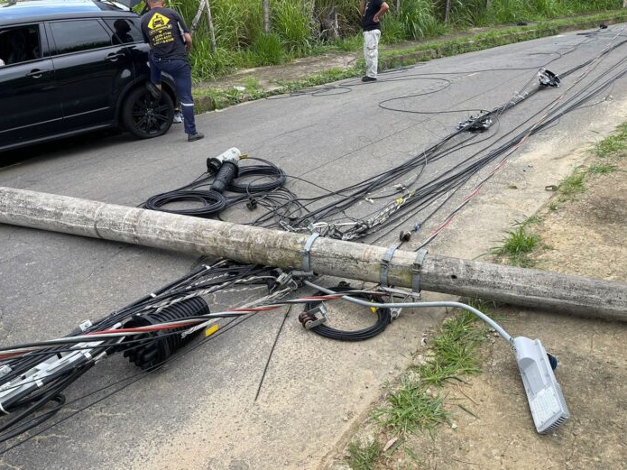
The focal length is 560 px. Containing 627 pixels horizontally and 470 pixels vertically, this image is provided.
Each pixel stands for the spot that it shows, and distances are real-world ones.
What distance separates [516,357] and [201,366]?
1.88 metres

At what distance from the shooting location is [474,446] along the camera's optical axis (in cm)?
276

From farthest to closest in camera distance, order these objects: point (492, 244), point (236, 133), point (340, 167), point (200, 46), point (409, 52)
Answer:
point (409, 52)
point (200, 46)
point (236, 133)
point (340, 167)
point (492, 244)

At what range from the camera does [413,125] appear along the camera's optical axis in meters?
8.37

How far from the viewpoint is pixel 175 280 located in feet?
14.4

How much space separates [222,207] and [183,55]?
3.37m

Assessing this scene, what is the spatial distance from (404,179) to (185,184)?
2510 millimetres

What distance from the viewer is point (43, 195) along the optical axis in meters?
5.23

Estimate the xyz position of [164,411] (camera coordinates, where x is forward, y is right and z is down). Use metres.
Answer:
(3.15, -0.84, 0.99)

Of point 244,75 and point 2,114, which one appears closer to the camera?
point 2,114

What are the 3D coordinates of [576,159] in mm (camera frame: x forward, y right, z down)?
(6676, 3129, -900)

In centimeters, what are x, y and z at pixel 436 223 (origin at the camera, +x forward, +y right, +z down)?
(531, 116, -11)

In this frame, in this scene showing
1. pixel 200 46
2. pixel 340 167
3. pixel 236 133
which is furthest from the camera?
pixel 200 46

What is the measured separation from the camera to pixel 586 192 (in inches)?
215

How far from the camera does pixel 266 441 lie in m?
2.93

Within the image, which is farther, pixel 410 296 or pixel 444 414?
pixel 410 296

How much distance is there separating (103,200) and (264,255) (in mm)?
2713

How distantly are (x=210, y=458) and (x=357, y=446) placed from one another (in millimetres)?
744

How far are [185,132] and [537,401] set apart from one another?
6799 mm

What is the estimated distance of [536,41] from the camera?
17.0m

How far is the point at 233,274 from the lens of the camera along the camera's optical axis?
432 centimetres

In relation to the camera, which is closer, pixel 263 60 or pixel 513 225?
pixel 513 225

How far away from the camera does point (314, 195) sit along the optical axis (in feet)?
19.8
